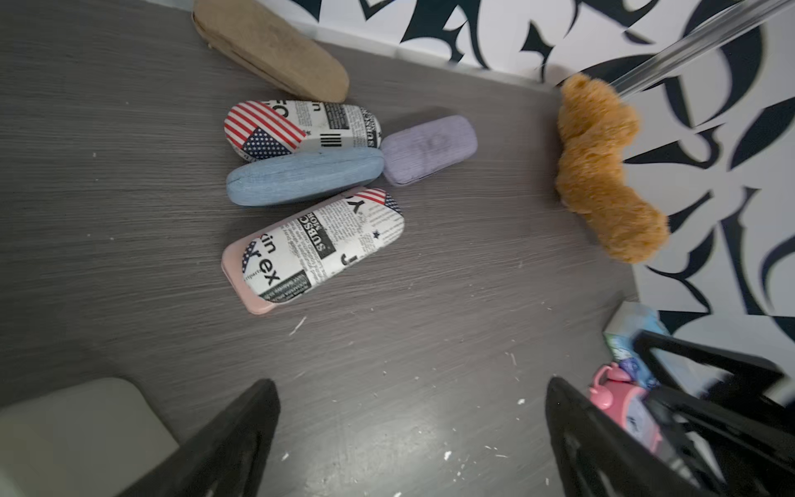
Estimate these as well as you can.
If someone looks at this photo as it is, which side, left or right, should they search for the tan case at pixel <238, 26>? left
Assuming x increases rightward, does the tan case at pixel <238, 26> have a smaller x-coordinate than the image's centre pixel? yes
